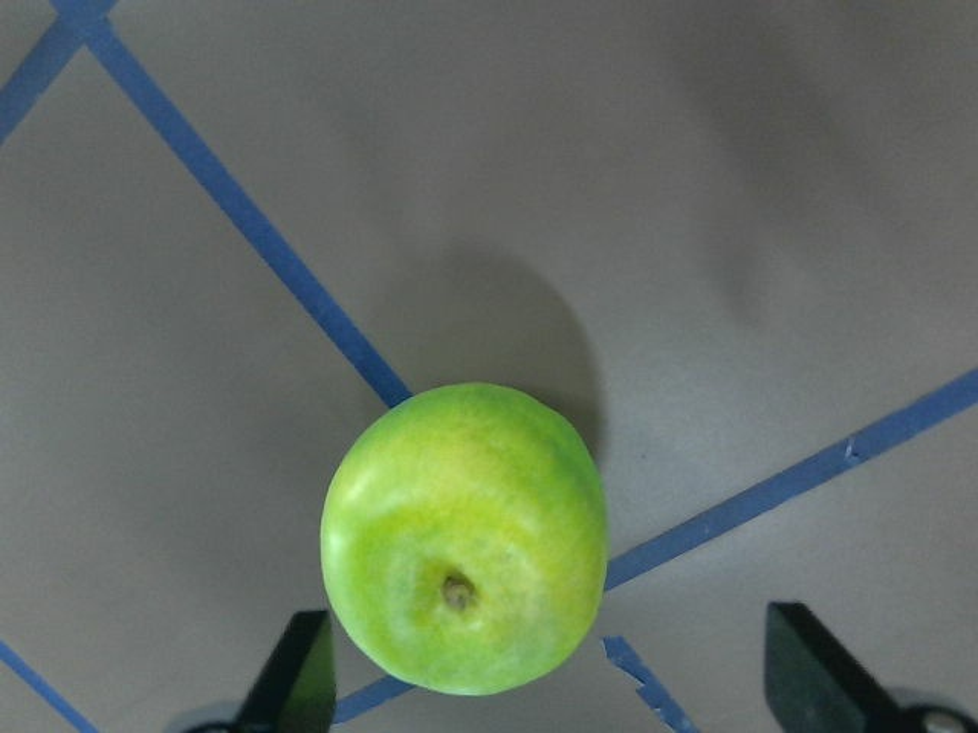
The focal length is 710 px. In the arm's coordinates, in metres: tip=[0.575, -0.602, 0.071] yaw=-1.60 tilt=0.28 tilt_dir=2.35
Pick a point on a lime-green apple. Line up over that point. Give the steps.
Lime-green apple: pixel (463, 538)
Where the gripper would land: (549, 594)
Gap right in the picture ~ -0.019 m
Gap up in the picture ~ 0.014 m
Picture right, in the arm's axes = (cos(yaw), sin(yaw)) = (cos(-1.60), sin(-1.60)) = (-0.029, -1.000)
Picture up, in the arm's axes = (-sin(yaw), cos(yaw)) = (1.000, -0.029)
Move = gap right * picture right + gap up * picture up = -0.019 * (-0.029, -1.000) + 0.014 * (1.000, -0.029) = (0.015, 0.019) m
New position = tip + move = (0.575, -0.602) + (0.015, 0.019) = (0.590, -0.583) m
Distance to move = sqrt(0.015**2 + 0.019**2) = 0.024 m
Already lined up (within 0.02 m)? 0.024 >= 0.02, so no
